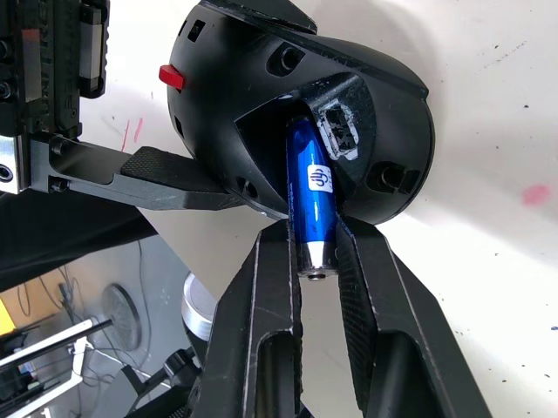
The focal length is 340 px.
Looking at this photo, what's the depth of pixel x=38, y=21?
Measured from the camera, pixel x=38, y=21 is 0.09 m away.
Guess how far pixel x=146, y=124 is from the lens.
The scene depth at pixel x=146, y=124 is 0.18 m.
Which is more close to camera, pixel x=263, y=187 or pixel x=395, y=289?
Weighing pixel x=263, y=187 against pixel x=395, y=289 for camera distance, the nearer is pixel x=395, y=289.
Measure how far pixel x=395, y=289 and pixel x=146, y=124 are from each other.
Pixel x=395, y=289 and pixel x=146, y=124 sit about 0.16 m from each other.
